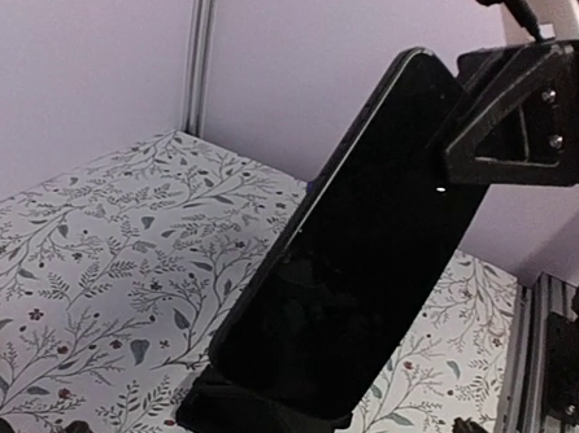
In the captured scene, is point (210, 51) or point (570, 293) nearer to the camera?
point (570, 293)

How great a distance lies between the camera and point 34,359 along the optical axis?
36.8 centimetres

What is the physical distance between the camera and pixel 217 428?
34.8 centimetres

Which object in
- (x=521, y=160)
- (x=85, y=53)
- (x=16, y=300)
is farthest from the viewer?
(x=85, y=53)

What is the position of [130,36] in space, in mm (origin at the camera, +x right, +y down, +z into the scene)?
(-264, -303, 669)

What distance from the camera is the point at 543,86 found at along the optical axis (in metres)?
0.166

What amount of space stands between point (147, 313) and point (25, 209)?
0.275 meters

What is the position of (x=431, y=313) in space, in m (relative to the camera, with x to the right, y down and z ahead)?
(0.183, 0.123, 0.540)

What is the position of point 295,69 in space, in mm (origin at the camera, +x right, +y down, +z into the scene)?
(11, -259, 752)

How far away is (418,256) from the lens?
0.555 ft

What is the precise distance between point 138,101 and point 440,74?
69.9 centimetres

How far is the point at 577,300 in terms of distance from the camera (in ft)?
1.456

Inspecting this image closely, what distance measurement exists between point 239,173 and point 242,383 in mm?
628

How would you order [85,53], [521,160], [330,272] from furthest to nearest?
[85,53] → [521,160] → [330,272]

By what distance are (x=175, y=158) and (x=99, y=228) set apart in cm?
24.4

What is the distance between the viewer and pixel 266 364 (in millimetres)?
150

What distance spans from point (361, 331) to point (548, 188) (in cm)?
60.7

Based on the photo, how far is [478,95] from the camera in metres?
0.175

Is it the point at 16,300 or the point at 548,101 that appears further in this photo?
the point at 16,300

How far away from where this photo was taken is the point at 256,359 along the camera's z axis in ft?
0.486

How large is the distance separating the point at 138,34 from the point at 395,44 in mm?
426

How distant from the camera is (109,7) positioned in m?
0.601

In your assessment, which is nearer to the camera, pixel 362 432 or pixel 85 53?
pixel 362 432
